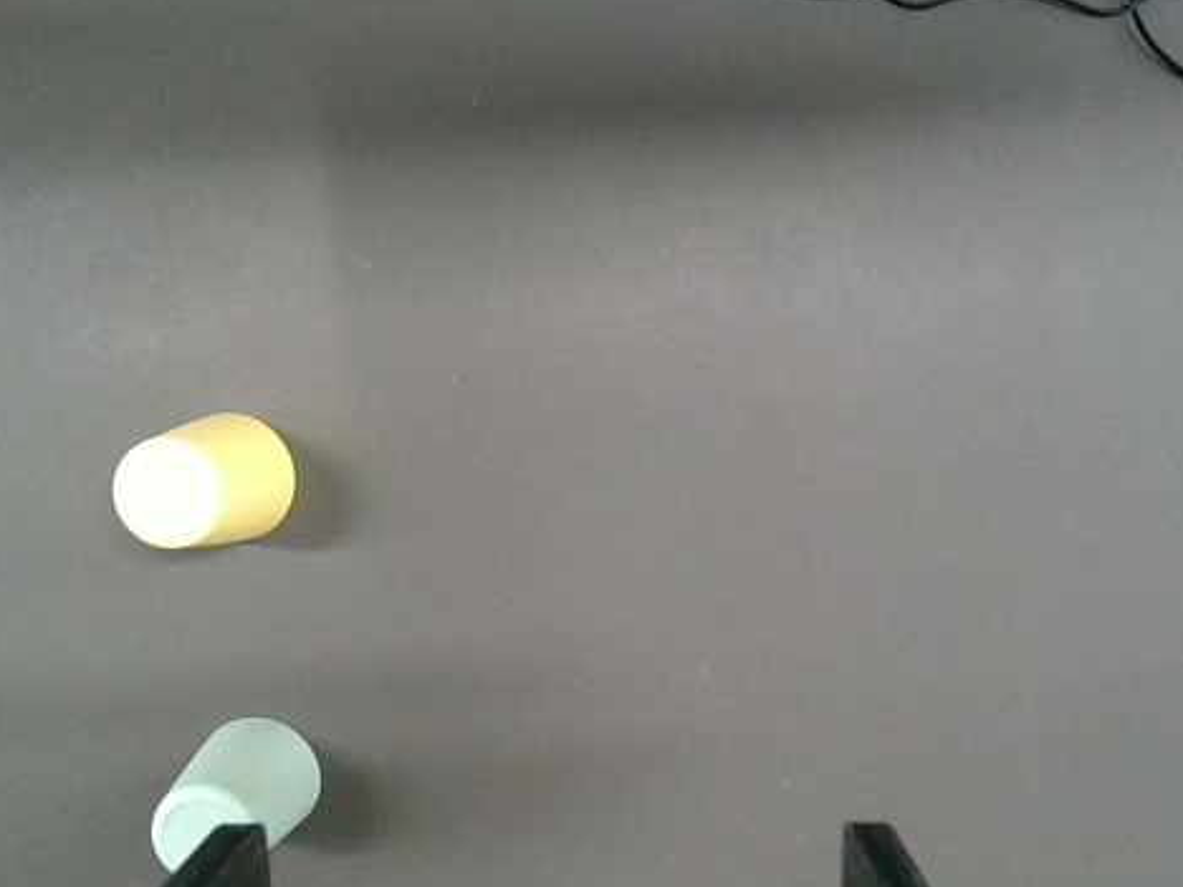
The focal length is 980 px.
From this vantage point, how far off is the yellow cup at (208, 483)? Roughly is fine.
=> about 49 cm
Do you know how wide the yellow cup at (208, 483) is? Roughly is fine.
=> about 6 cm
